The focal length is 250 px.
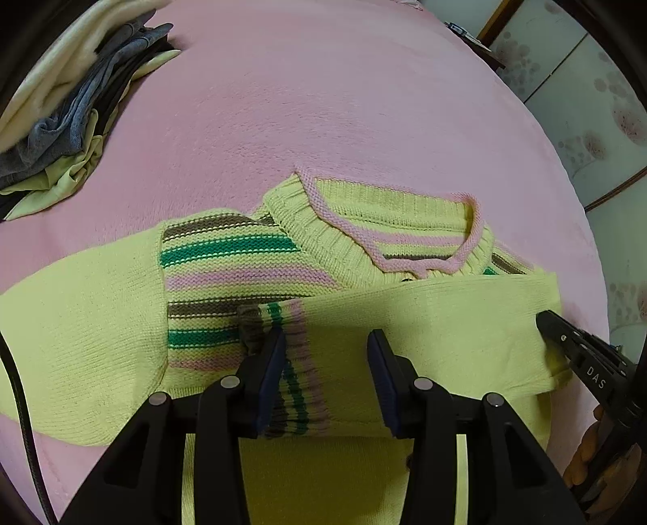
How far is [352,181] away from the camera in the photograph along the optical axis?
5.89 inches

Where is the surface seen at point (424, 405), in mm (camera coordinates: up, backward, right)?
(-42, -67, 33)

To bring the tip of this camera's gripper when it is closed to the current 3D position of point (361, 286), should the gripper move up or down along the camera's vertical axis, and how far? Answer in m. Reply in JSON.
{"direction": "up", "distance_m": 0.028}

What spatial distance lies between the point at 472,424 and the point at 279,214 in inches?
5.04

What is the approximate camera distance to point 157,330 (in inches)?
3.85

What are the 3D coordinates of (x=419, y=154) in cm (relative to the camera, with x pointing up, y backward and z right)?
(10.1, -18.1, 8.1)

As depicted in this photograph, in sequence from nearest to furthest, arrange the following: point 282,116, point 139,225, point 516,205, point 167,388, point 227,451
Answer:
point 227,451 → point 167,388 → point 139,225 → point 282,116 → point 516,205

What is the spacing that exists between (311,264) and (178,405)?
3.54 inches

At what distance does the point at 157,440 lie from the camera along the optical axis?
4.7 centimetres

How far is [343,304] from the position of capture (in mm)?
122

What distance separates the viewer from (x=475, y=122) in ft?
0.767

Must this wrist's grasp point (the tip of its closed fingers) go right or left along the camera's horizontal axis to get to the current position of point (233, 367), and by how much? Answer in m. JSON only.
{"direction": "left", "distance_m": 0.042}

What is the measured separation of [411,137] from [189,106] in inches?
7.73

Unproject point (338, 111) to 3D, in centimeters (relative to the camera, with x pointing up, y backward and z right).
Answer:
(13.7, -17.8, 1.3)

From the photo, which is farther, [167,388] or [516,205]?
[516,205]

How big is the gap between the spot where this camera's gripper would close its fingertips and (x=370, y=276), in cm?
4.3

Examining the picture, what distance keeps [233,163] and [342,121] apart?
0.313ft

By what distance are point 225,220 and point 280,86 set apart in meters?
0.155

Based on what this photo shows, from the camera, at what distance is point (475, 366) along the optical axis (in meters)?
0.130

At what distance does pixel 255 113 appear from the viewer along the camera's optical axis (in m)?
0.161

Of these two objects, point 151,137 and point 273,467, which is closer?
point 273,467

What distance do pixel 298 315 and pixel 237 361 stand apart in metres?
0.037

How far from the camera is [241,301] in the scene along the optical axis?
113 mm

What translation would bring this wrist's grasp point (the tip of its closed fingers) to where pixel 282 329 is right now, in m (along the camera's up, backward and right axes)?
(0.009, 0.019, -0.018)

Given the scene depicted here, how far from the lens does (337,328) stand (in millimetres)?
118

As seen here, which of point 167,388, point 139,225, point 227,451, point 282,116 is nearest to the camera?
point 227,451

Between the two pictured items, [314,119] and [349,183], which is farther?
[314,119]
